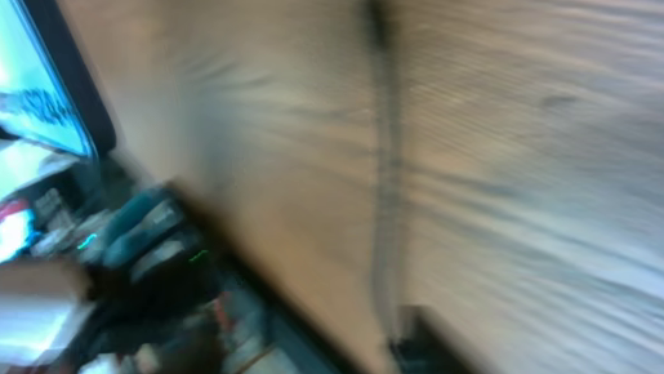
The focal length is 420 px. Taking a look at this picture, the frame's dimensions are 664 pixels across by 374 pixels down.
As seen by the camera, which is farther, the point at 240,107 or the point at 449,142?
the point at 240,107

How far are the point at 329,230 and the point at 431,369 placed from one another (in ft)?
0.704

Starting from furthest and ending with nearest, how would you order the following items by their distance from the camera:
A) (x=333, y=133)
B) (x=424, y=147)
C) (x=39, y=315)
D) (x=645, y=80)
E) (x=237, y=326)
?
(x=237, y=326), (x=39, y=315), (x=333, y=133), (x=424, y=147), (x=645, y=80)

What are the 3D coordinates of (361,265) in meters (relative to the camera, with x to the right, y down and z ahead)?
(0.019, 0.051, 0.278)

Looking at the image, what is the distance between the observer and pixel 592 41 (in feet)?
0.449

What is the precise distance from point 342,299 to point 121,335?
0.198 m

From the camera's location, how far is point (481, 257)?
203mm

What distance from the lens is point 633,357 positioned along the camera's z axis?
0.543 feet

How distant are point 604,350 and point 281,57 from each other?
0.739 ft

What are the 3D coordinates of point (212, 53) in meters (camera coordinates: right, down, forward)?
(-0.097, -0.108, 0.331)

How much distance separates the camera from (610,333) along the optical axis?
6.64 inches

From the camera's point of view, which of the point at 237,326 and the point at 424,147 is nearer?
the point at 424,147

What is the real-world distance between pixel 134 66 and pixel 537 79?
46.1 centimetres

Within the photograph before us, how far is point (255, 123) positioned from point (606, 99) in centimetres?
23.4

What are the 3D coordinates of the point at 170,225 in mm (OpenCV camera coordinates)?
(-186, 44, 482)

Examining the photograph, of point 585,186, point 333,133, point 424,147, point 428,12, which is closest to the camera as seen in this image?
point 585,186

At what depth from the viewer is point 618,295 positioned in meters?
0.161

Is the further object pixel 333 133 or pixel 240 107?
pixel 240 107

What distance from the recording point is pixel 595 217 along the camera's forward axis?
157mm

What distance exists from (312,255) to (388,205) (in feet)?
0.345

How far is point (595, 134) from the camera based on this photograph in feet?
0.481

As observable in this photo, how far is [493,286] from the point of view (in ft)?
0.669

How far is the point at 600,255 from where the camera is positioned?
0.161 meters
